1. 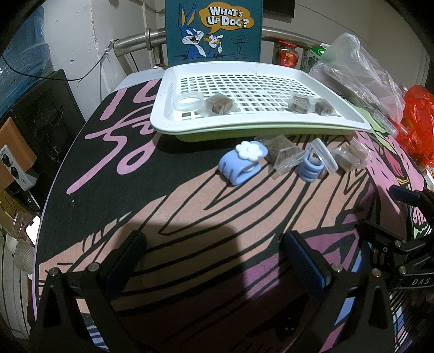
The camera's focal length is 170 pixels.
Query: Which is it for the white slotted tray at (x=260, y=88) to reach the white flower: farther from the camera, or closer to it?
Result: closer
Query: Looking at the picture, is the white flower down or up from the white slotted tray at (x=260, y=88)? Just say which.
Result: down
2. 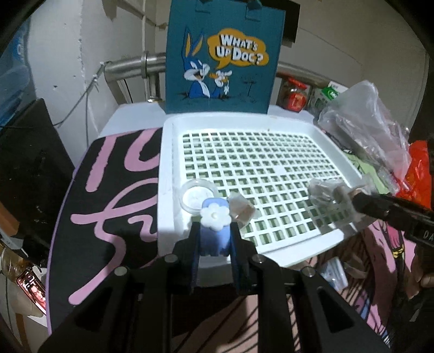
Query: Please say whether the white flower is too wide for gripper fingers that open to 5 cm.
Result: no
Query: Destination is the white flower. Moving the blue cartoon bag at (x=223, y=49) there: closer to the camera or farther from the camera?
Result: closer
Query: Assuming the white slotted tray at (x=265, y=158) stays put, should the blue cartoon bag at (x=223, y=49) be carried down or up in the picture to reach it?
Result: down
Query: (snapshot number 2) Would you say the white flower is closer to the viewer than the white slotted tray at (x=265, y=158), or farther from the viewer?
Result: closer
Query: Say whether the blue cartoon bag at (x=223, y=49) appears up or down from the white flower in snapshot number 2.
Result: up
